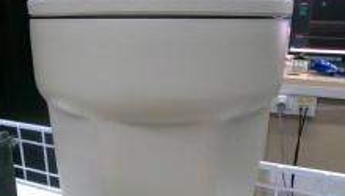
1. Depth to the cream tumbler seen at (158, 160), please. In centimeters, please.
roughly 10.2 centimeters
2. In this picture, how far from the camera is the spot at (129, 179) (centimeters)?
roughly 10.4 centimeters
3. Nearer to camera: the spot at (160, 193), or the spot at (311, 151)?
the spot at (160, 193)
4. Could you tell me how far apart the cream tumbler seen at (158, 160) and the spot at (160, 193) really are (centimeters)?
roughly 1.2 centimeters
